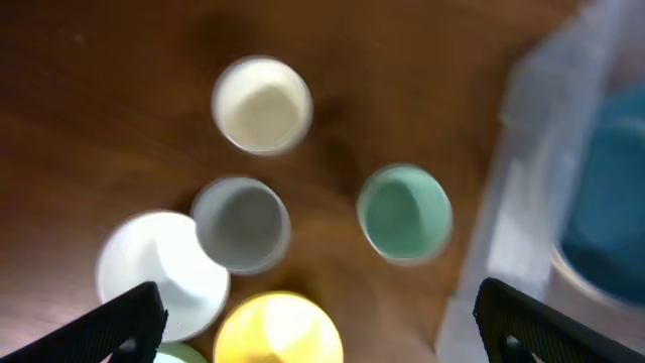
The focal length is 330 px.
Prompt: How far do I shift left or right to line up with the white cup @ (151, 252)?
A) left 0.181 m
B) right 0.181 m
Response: A) left 0.181 m

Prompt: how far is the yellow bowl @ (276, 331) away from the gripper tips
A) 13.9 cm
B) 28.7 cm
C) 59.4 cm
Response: B) 28.7 cm

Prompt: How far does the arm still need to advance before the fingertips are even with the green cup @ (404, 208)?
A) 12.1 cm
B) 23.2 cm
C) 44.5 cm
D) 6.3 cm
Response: B) 23.2 cm

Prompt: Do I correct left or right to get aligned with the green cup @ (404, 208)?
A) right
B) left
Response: A) right

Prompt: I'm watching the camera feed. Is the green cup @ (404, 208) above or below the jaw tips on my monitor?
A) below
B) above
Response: B) above

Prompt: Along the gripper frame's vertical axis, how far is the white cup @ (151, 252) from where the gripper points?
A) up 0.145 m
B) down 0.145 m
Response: B) down 0.145 m

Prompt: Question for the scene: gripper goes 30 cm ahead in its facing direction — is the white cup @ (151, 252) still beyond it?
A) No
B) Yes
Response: A) No

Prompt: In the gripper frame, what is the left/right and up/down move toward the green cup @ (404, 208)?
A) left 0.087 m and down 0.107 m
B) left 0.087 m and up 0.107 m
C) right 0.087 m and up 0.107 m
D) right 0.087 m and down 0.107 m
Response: D) right 0.087 m and down 0.107 m

